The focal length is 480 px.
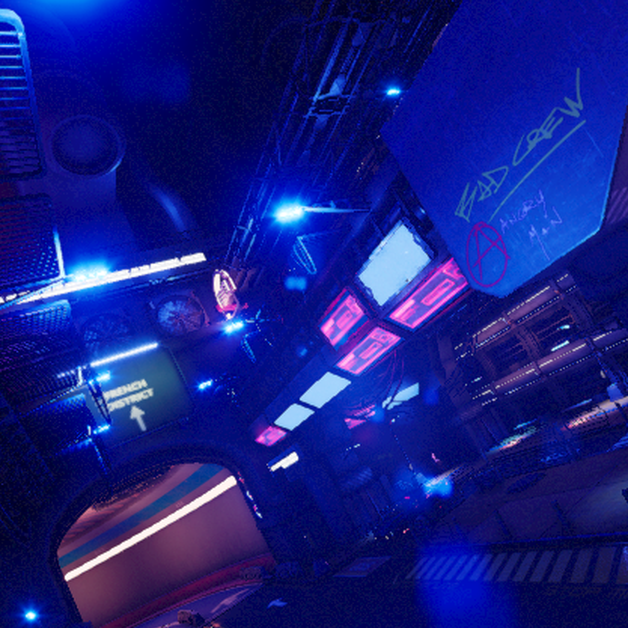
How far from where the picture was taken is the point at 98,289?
36.7 meters

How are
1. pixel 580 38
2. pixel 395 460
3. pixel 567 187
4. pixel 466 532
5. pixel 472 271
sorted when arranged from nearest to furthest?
pixel 580 38, pixel 567 187, pixel 472 271, pixel 466 532, pixel 395 460

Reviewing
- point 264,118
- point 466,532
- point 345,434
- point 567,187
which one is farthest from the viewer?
point 264,118

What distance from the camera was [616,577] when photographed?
1070 centimetres

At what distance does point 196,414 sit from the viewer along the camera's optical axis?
34.1 meters

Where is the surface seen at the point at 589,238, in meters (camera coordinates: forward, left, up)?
(10.97, -6.45, 1.71)

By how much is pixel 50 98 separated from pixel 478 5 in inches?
1284

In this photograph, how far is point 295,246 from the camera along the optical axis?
659 inches

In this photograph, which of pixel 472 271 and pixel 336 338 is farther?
pixel 336 338

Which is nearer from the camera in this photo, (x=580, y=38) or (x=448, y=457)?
(x=580, y=38)

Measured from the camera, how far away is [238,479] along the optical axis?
37.5 metres

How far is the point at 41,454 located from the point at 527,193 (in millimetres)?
23984

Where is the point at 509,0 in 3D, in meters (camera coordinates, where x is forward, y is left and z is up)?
(10.72, -4.20, 6.54)

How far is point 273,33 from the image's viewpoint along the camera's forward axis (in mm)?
52524

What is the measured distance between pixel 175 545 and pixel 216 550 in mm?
6552

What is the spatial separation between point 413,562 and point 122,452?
20136 mm

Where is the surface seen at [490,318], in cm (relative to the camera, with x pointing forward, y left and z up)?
(3916, -1477, -53)

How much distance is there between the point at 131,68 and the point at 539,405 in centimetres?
6307

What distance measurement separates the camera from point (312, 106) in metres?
25.3

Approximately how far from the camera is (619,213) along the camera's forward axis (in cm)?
1053

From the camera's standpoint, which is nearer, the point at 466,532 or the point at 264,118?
the point at 466,532

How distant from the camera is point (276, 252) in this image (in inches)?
1648

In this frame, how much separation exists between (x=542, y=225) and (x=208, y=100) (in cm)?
6252
